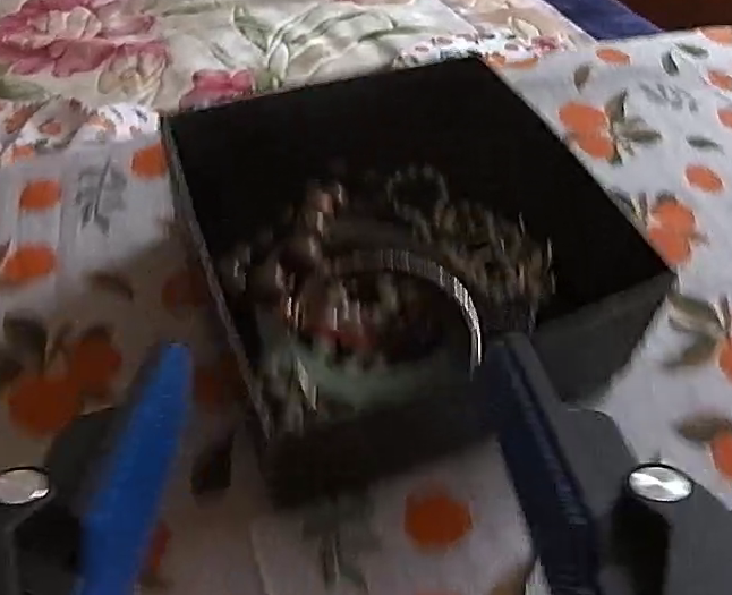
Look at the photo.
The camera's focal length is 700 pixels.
1. Pixel x=79, y=521 or pixel x=347, y=194: which one is nearer the camera?
pixel x=79, y=521
2. Which is nearer in depth, pixel x=599, y=154 or pixel x=500, y=108?
pixel x=500, y=108
3. How far is pixel x=107, y=576 from where the picture was taken, in cm? Digits only.
7.6
